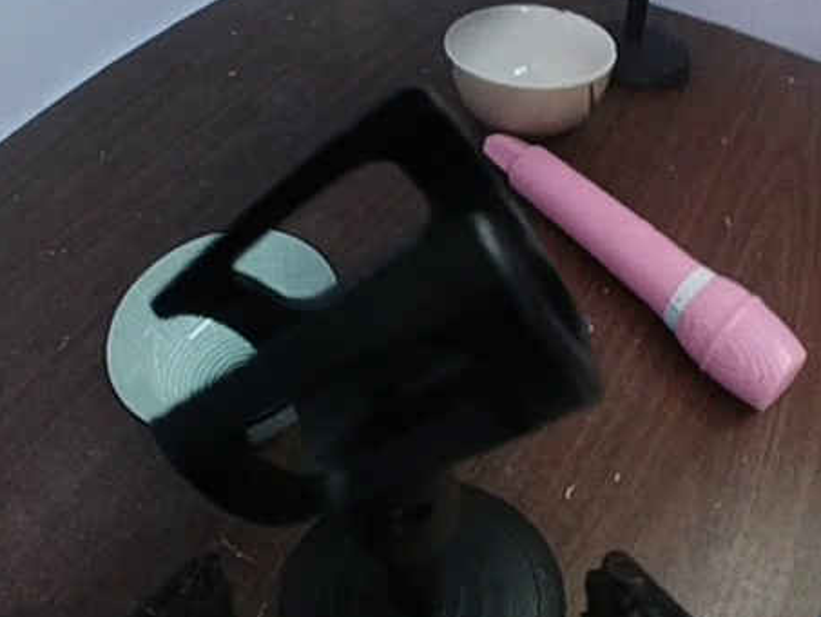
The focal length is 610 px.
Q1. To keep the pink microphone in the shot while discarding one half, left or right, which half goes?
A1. Left.

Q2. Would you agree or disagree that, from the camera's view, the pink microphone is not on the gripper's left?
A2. Agree.

